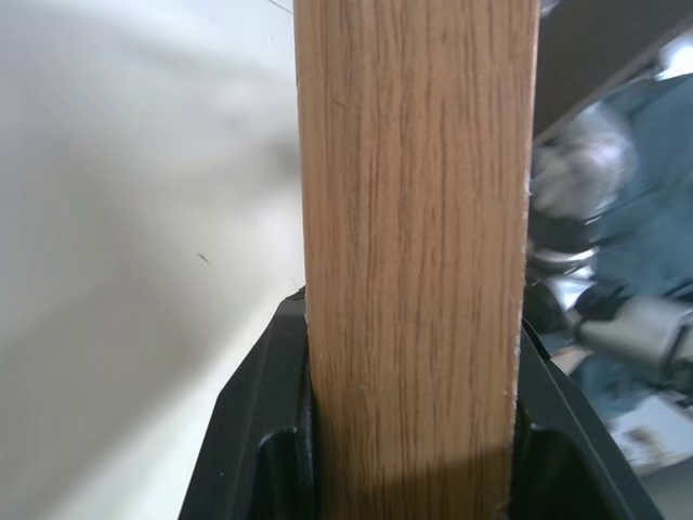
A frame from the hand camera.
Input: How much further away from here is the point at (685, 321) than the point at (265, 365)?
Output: Approx. 0.254 meters.
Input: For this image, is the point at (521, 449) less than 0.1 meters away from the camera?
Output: Yep.
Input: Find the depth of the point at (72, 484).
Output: Approx. 0.122 meters.
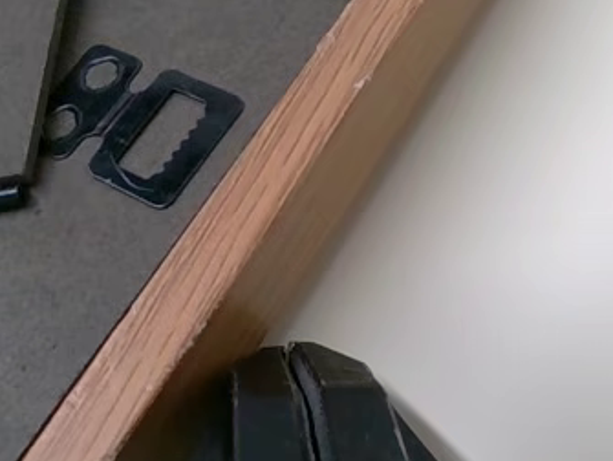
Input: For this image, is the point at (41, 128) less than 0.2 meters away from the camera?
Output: Yep.
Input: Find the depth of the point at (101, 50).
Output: Approx. 0.110 meters.
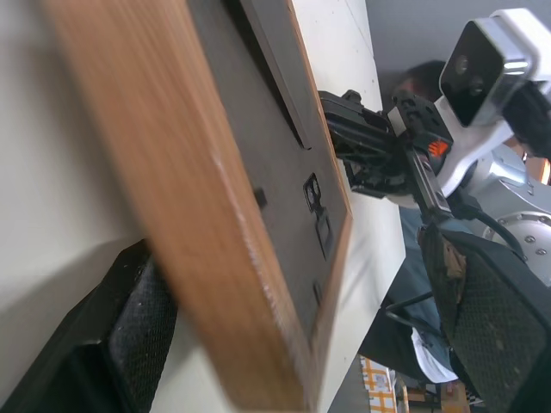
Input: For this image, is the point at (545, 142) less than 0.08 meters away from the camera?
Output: Nope.
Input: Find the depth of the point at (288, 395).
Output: Approx. 0.074 meters.
